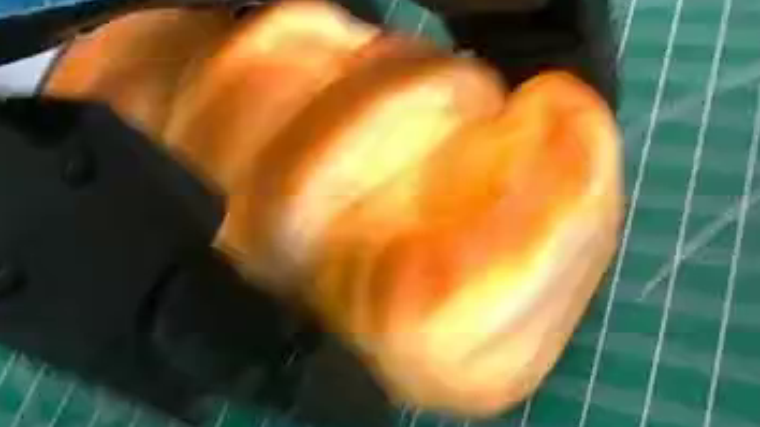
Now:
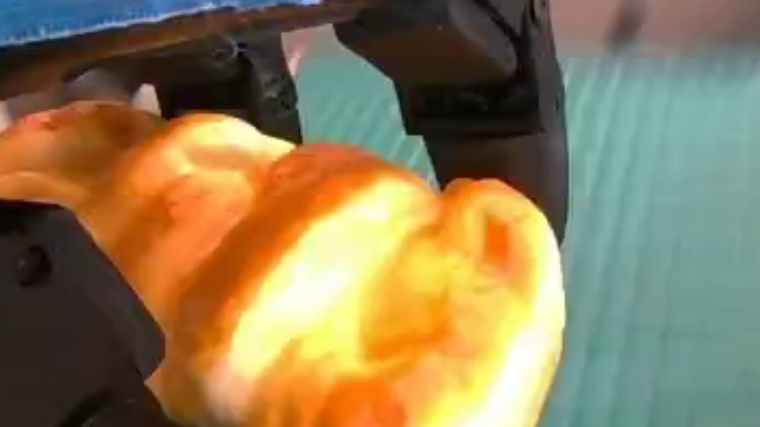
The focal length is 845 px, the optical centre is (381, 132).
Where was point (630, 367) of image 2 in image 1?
out of view
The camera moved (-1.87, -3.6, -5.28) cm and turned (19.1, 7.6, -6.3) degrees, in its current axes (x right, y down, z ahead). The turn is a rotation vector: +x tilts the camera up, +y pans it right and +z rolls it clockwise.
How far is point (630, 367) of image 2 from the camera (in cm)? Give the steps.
Match in image 1: out of view, so can't triangulate
Depth by eye ≈ 24.4 cm
